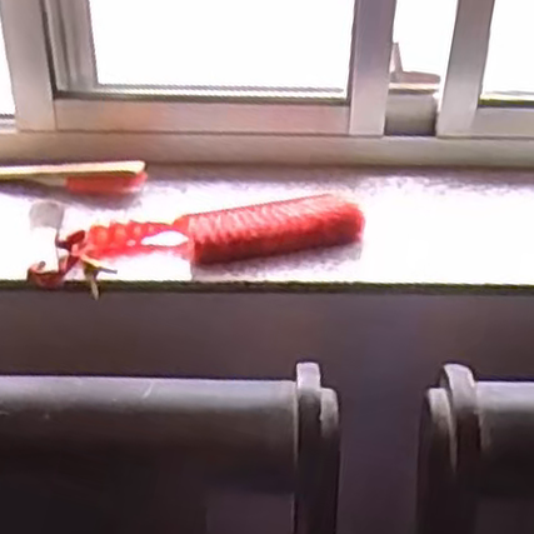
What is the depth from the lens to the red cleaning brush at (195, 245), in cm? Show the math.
Edges: (29, 268), (364, 224)
Physical size across the line of sight ≈ 35.3 cm
Apparent size = √((364 − 29)² + (268 − 224)²) = 338 px
Focal length ≈ 900 px
Depth = focal length × physical size ÷ apparent size = 900 × 35.3 ÷ 338 = 94.0 cm
